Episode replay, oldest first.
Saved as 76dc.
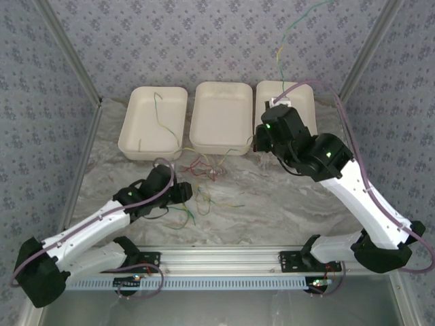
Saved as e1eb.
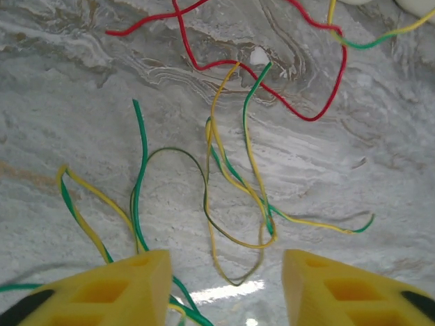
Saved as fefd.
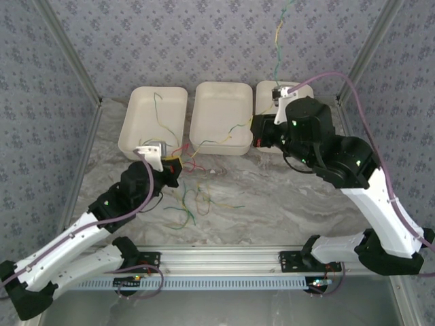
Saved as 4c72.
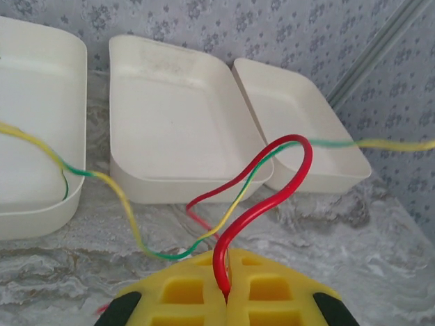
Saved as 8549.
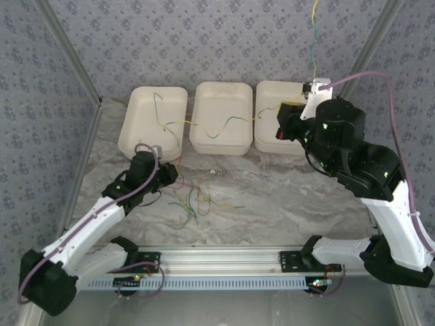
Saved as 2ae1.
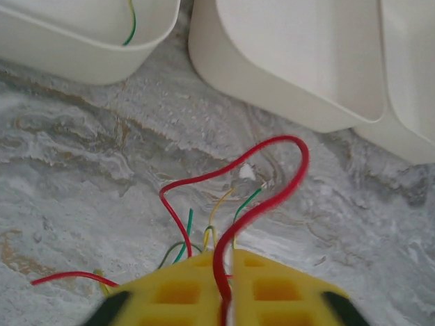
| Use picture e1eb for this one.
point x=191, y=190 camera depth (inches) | 8.0 |
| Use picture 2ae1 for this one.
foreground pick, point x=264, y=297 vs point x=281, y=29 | point x=264, y=297 |
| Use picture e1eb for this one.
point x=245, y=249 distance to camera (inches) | 8.5 |
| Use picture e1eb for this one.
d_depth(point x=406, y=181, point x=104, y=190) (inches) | 5.0 |
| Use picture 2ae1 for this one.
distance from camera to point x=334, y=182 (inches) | 14.8 |
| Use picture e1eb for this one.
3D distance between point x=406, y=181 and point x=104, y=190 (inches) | 12.5 |
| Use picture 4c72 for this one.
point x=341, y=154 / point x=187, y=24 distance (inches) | 17.8 |
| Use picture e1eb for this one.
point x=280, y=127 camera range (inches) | 9.4 |
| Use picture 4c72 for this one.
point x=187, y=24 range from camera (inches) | 22.5 |
